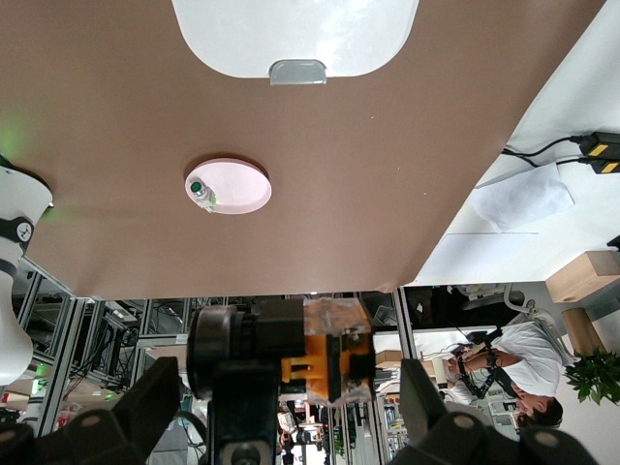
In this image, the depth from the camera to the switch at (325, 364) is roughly twenty centimetres.
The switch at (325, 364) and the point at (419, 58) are fifty-five centimetres apart.
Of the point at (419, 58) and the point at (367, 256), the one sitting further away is the point at (367, 256).
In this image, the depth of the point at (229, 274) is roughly one hundred twenty-five centimetres.
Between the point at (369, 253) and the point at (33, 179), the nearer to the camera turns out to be the point at (33, 179).
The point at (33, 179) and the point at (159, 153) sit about twenty-eight centimetres from each other.
